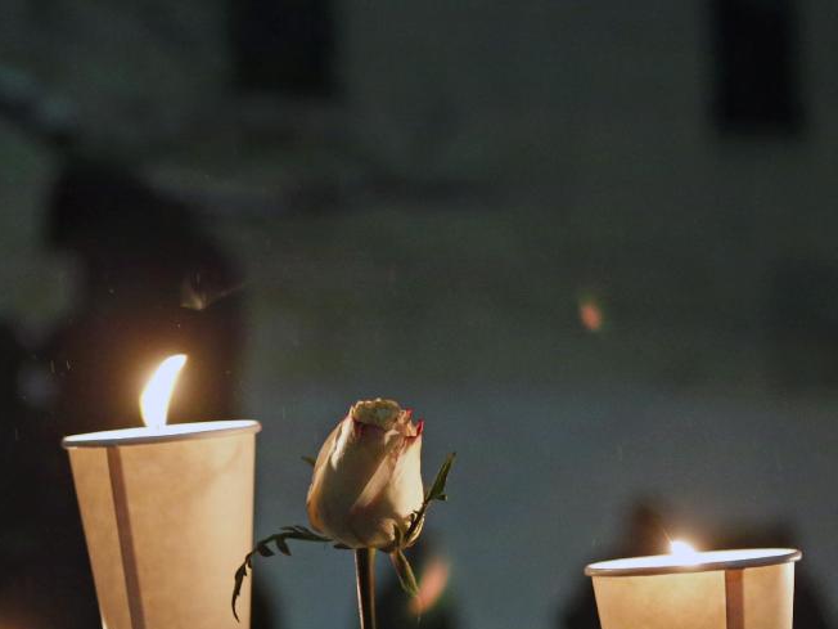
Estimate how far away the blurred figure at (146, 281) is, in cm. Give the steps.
Edges: (101, 162), (101, 431)
Actual size: about 15.3 cm
Apparent size = 431 - 162 = 269 px
Focal length: about 4900 px
Depth = focal length * actual size / apparent size = 4900 * 15.3 / 269 = 278.7 cm
